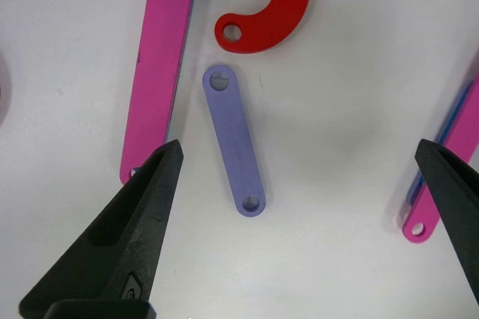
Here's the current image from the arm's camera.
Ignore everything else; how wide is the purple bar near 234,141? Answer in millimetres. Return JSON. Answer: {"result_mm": 18}
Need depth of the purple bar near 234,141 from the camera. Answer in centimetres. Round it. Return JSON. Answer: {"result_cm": 17}
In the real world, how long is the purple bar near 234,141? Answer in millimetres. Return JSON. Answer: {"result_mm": 88}
